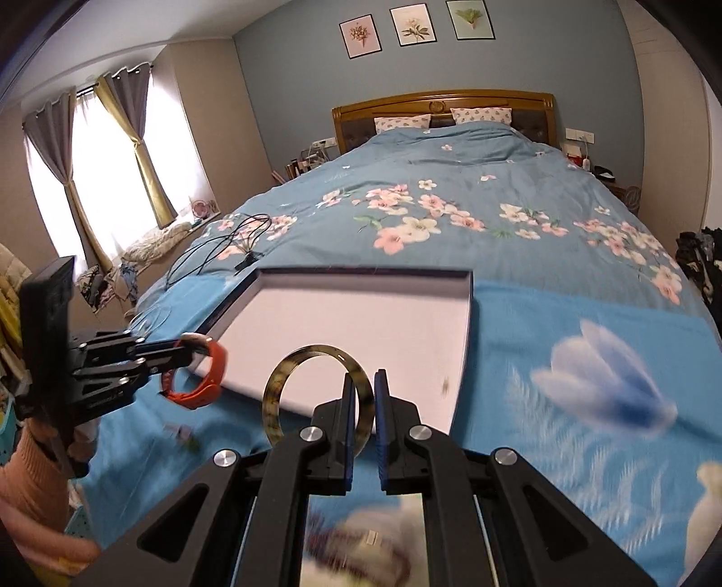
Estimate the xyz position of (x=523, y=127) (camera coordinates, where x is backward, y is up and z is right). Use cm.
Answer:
(-136.8, 129.2, 112.0)

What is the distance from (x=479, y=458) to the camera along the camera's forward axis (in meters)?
0.07

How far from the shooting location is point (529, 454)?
0.15 metres

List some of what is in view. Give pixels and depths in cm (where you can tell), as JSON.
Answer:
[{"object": "bed", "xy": [587, 343], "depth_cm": 19.9}, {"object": "tortoiseshell bangle", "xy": [285, 371]}]

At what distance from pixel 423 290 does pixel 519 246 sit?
1.043ft

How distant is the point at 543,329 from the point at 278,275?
1.109 feet

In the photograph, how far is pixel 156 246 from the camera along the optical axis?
67.37 inches

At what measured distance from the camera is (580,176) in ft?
2.58

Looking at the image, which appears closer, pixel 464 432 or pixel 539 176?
pixel 464 432

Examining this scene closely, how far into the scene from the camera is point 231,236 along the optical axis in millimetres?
943

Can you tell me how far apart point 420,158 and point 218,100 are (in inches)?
86.62

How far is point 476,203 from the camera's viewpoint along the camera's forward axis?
2.351 ft

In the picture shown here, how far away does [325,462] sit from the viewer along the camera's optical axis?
0.218ft

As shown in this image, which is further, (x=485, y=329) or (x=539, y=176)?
(x=539, y=176)

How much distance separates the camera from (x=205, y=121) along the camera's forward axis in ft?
5.79

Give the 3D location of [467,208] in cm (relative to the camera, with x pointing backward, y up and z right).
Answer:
(-69.4, 28.9, 29.1)

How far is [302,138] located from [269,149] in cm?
46.5

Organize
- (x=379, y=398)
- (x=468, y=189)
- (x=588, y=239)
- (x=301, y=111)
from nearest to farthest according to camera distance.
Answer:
(x=379, y=398) → (x=588, y=239) → (x=468, y=189) → (x=301, y=111)
